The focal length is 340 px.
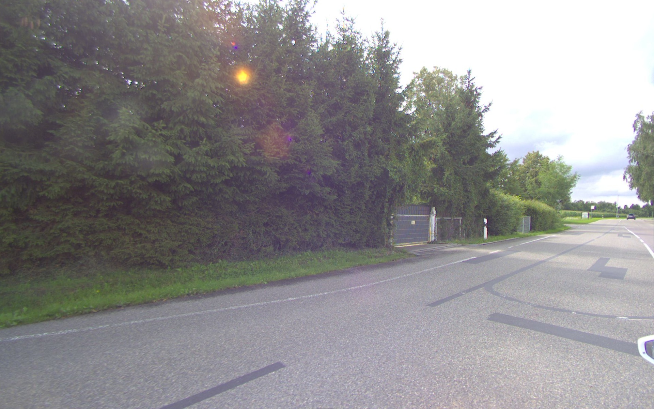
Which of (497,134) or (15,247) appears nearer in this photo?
(15,247)

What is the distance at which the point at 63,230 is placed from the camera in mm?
6524

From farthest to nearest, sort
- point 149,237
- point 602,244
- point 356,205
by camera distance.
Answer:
point 602,244 → point 356,205 → point 149,237

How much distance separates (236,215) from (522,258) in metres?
8.83

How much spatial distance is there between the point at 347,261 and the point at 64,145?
22.5 feet

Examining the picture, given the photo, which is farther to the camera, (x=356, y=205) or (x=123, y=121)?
(x=356, y=205)

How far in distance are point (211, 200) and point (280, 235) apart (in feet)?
7.91

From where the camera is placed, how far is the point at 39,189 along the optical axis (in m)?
6.09

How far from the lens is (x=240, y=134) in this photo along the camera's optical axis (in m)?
7.47

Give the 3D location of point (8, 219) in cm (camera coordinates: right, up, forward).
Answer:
(-580, -22, 606)

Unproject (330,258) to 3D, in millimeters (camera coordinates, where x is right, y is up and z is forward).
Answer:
(22, -1518, 10193)

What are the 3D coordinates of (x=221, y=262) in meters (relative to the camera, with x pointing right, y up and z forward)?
(-2.74, -1.35, 8.48)

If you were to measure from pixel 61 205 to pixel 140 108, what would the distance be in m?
2.36

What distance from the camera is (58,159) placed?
246 inches

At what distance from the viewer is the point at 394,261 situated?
9.61m

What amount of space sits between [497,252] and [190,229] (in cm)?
1031

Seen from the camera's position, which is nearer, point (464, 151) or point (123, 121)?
point (123, 121)

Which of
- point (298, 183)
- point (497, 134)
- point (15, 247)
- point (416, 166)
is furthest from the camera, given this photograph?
point (497, 134)

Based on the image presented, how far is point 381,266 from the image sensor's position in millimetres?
9006

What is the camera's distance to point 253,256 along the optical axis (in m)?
9.51

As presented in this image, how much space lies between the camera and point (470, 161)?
18.4 m

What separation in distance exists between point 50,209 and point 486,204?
19.9m

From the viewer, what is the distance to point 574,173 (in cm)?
3085
